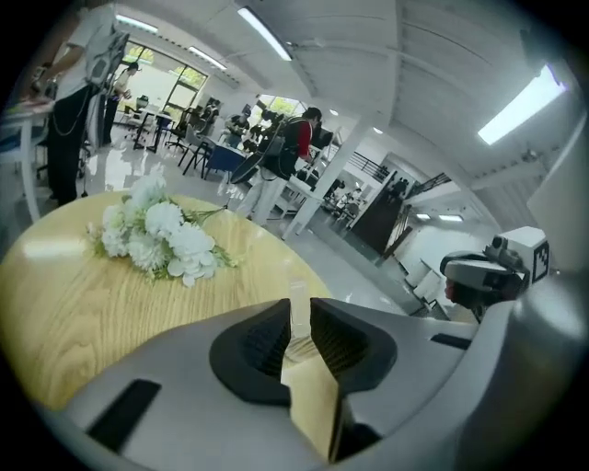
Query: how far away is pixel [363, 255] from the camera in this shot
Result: 2.733m
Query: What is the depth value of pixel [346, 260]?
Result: 2.765m
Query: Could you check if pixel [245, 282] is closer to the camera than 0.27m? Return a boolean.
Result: true
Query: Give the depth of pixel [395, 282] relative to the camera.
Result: 2.416m
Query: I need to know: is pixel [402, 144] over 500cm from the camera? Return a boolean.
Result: false
